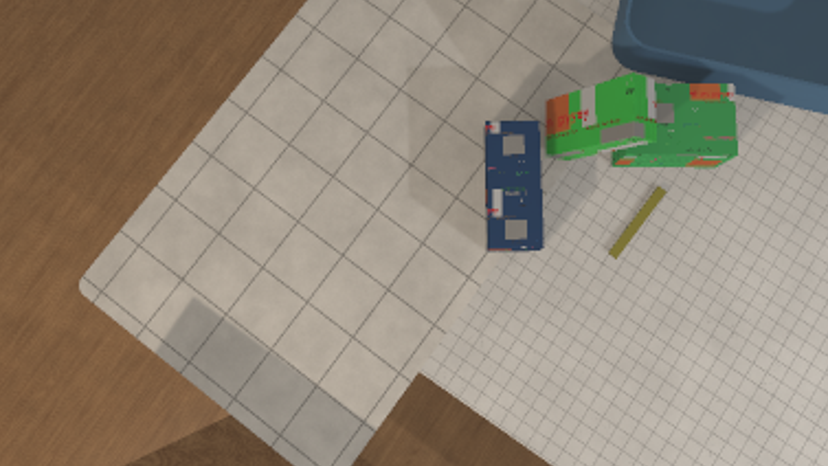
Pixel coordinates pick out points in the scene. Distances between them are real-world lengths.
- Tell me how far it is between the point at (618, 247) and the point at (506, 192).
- 13.5 cm
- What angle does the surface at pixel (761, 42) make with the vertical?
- 90°
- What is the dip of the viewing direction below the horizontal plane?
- 83°
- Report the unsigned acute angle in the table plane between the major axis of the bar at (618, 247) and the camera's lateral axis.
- 51°
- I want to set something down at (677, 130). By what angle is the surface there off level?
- 0°
